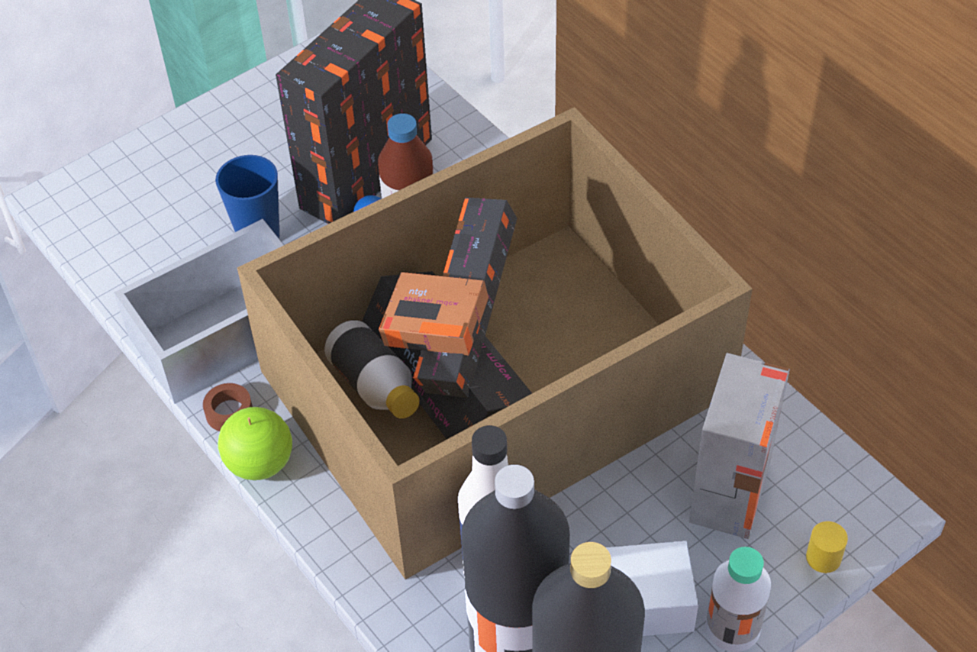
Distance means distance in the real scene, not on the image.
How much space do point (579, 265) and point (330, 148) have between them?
30.4 centimetres

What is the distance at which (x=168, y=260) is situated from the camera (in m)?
1.774

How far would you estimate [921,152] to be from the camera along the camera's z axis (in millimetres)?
1810

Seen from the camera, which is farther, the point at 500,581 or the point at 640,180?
the point at 640,180

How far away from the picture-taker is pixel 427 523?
1463mm

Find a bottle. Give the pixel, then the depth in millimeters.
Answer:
(372,369), 1554 millimeters

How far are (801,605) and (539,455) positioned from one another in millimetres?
285

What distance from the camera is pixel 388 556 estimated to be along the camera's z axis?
5.022 feet

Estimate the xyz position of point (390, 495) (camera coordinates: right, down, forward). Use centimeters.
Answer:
(-8.8, 15.2, 140.8)

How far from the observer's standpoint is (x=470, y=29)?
325.8 centimetres

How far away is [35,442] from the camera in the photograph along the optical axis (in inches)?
104.06

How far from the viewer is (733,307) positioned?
1512 millimetres

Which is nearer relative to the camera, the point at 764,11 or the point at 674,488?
the point at 674,488

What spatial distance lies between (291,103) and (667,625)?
0.672 meters

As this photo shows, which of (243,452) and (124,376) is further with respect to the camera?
(124,376)

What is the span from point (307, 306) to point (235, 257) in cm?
13.6

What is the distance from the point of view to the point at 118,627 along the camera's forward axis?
7.957ft

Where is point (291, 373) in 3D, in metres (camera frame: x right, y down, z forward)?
(-0.193, 0.047, 1.544)
